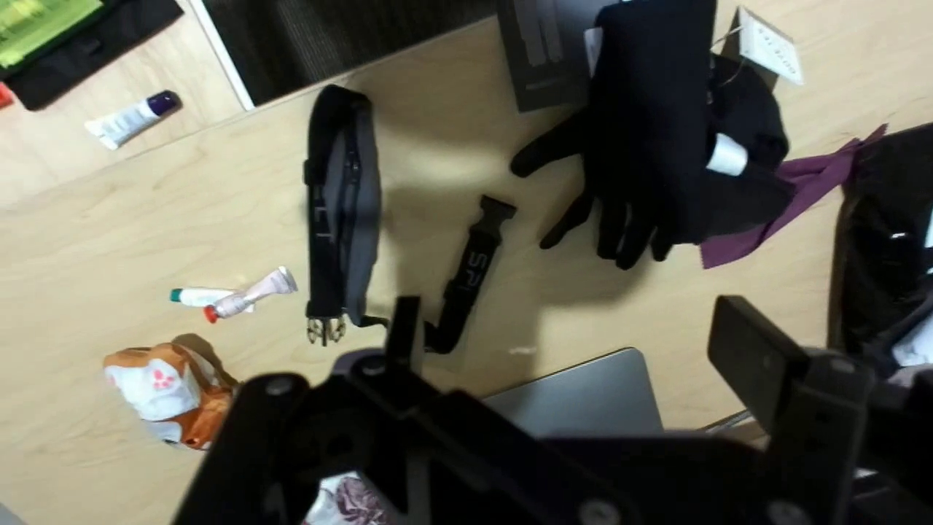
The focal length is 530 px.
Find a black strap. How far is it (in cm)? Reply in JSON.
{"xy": [471, 263], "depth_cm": 49.5}
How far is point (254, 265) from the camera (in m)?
0.49
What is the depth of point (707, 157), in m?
0.41
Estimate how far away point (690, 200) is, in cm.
42.9
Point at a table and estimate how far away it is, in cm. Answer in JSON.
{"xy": [79, 284], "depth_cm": 47.7}
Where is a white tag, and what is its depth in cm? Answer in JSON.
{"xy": [772, 47], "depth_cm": 41.9}
